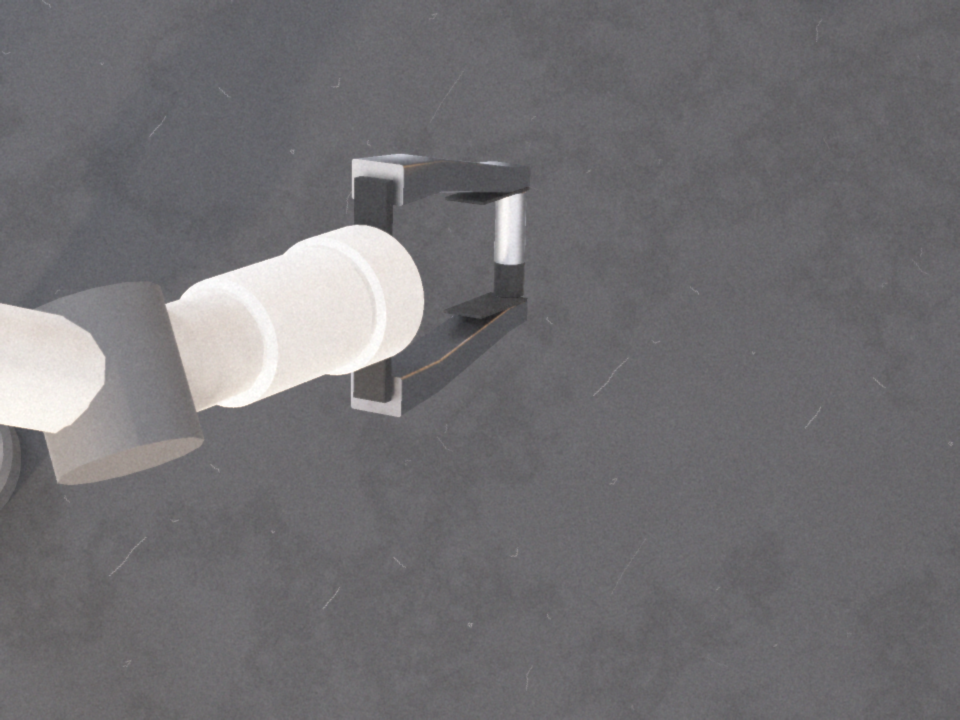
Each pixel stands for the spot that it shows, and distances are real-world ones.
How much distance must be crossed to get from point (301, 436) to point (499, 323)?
181mm

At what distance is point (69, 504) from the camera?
139.4cm

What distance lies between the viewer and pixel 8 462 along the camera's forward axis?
4.478 ft

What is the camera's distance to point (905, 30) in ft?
4.72

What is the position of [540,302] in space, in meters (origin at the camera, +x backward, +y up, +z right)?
(-1.413, 0.030, 0.031)

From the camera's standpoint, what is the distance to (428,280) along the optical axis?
1.42m

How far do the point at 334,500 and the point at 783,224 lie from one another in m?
0.27

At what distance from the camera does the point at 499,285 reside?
1279 mm

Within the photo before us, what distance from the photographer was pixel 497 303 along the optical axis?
1269mm

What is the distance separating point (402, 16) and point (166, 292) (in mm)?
191

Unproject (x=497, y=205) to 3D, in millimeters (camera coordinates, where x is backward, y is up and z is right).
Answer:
(-1271, 72, 8)

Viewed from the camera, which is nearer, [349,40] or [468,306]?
[468,306]

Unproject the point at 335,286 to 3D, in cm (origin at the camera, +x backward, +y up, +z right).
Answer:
(-111.8, 3.0, -5.9)

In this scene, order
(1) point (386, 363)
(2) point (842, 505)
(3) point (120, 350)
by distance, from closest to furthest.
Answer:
(3) point (120, 350), (1) point (386, 363), (2) point (842, 505)

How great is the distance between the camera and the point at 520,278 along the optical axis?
1.28m

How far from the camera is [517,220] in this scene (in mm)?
1270

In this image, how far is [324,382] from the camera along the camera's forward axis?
1.41m

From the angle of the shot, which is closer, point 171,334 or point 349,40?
point 171,334

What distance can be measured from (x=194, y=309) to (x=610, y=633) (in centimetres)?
40.2

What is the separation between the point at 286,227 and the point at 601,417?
19.1cm

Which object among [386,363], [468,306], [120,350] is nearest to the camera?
[120,350]

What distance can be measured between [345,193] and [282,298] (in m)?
0.34
